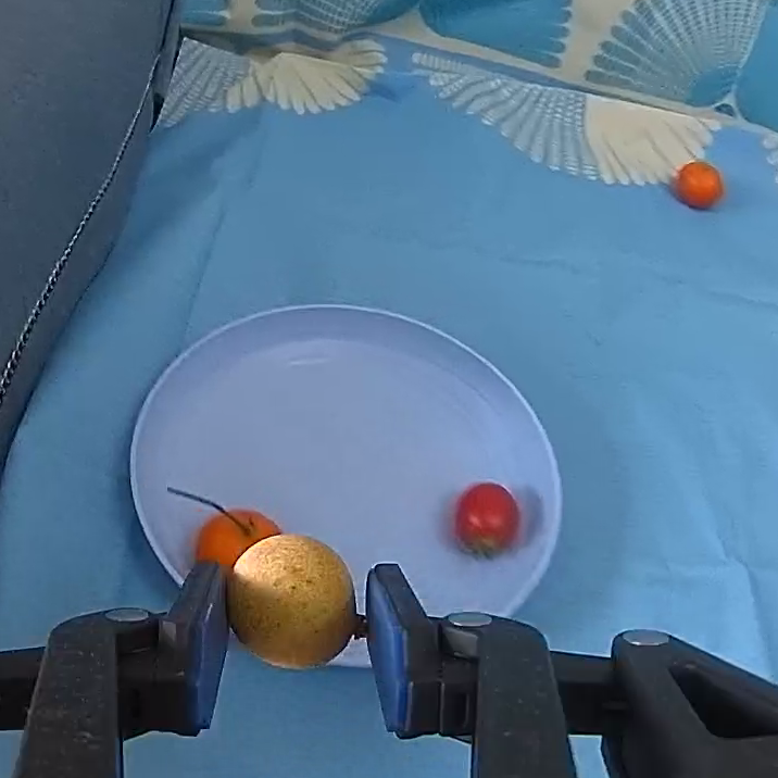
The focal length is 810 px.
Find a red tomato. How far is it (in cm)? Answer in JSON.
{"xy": [489, 515], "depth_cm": 35.5}
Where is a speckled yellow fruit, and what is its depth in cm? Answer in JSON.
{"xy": [290, 589], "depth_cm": 13.1}
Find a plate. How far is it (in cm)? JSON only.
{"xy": [344, 422], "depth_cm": 40.1}
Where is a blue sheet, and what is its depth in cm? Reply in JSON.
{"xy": [743, 417], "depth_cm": 44.0}
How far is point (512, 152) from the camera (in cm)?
58.7
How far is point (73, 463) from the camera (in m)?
0.356
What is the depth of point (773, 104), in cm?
62.6
